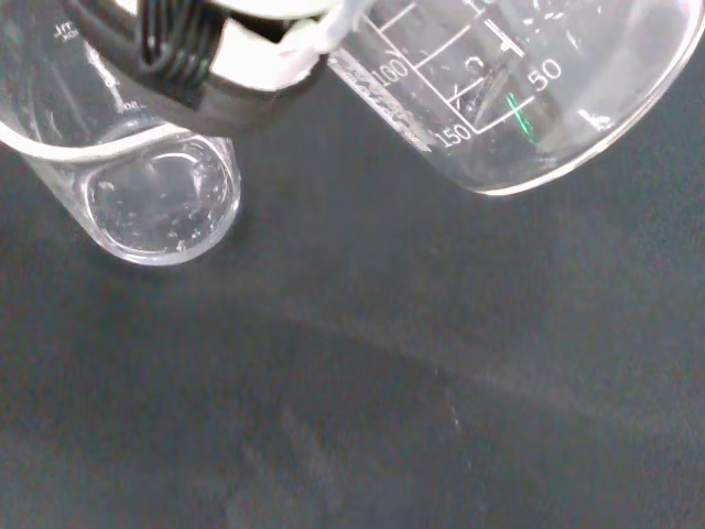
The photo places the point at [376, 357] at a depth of 26.1 cm.
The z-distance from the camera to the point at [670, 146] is 30.4 cm.
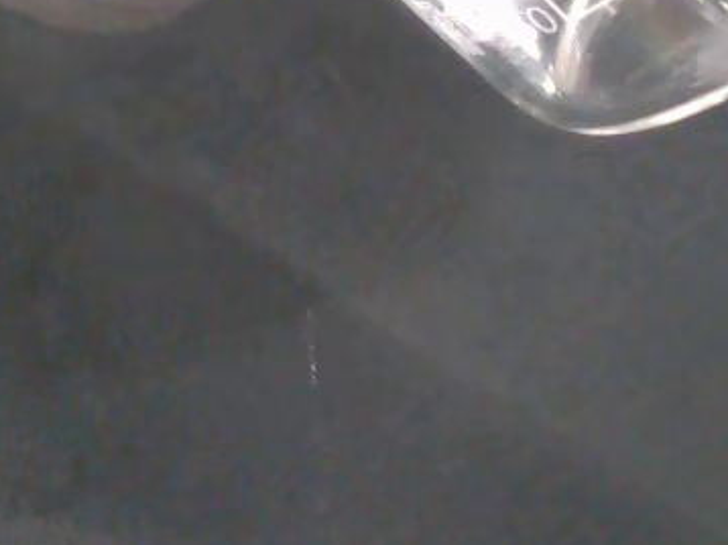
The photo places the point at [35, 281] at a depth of 25.4 cm.
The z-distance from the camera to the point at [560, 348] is 32.2 cm.
